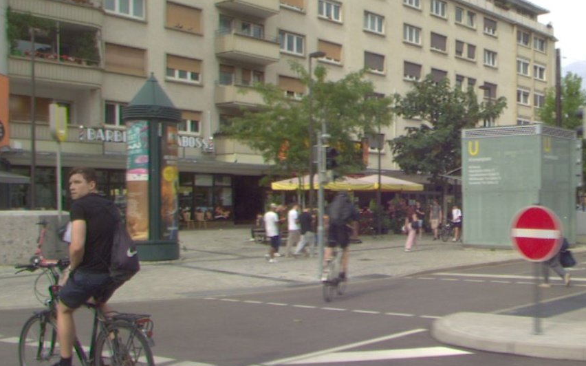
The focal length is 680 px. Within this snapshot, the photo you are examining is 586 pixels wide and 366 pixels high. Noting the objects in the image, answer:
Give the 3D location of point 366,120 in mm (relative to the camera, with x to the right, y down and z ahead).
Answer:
(3114, -2502, 28204)

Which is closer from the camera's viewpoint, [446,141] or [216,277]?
[216,277]

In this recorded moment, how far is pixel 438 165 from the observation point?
3743 cm

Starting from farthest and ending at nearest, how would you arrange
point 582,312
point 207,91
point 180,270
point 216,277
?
point 207,91, point 180,270, point 216,277, point 582,312

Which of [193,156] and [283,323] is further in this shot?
[193,156]

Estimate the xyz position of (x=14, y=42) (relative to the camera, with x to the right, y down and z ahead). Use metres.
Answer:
(-11.88, -5.88, 32.86)

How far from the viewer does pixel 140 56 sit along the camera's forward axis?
37.6 m

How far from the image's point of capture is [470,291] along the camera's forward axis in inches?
508

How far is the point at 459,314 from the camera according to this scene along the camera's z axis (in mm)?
9138

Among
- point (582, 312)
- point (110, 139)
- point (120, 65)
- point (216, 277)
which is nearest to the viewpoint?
point (582, 312)

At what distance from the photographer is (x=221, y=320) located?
1040 cm

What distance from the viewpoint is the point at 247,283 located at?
52.4 ft

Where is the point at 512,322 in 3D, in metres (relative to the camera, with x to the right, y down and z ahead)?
(2.72, 1.67, 8.03)

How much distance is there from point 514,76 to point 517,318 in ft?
185

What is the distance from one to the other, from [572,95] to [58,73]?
2429cm

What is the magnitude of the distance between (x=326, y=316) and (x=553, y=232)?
14.1 feet

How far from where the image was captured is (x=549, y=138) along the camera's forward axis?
908 inches

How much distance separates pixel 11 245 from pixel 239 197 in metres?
23.7

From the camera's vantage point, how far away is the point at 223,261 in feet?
69.0

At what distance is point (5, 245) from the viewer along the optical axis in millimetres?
20696

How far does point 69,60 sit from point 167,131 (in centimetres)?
1491

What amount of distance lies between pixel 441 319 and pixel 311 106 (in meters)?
19.4

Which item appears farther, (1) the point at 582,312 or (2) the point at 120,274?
(1) the point at 582,312
